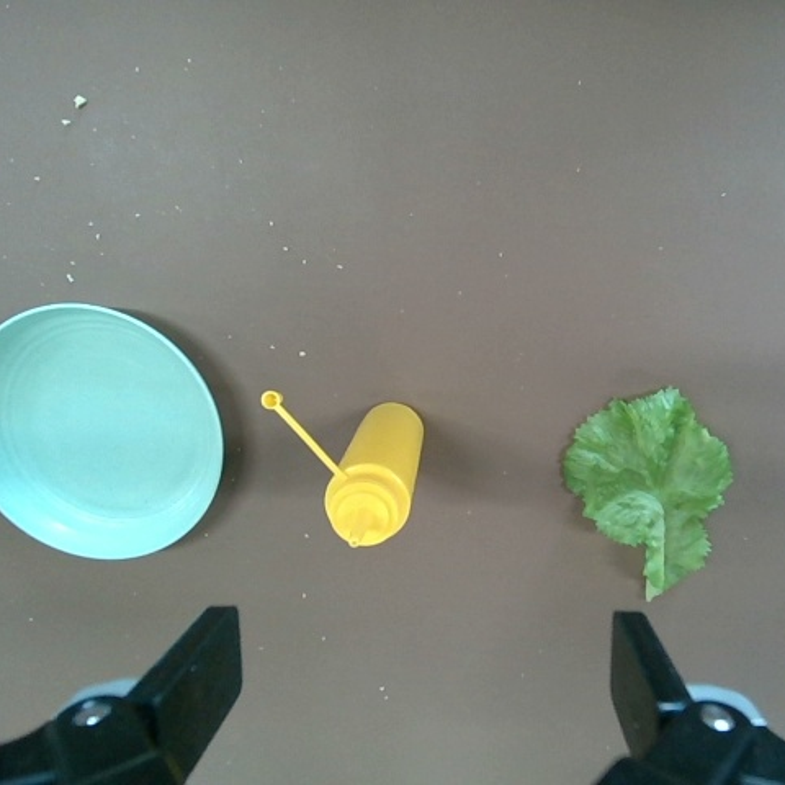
To pan the camera from the yellow squeeze bottle at pixel (x=376, y=475) toward the green lettuce leaf at pixel (x=650, y=475), which way should it turn, left or right?
Right
If the box drawn around the yellow squeeze bottle at pixel (x=376, y=475) is expanded until it covers the green lettuce leaf at pixel (x=650, y=475) too, which vertical edge of the box stays where it was, the right or left one?
Left
Rotating the image by a full turn, which half holds the mint green plate at pixel (x=90, y=429), right or left?
Left
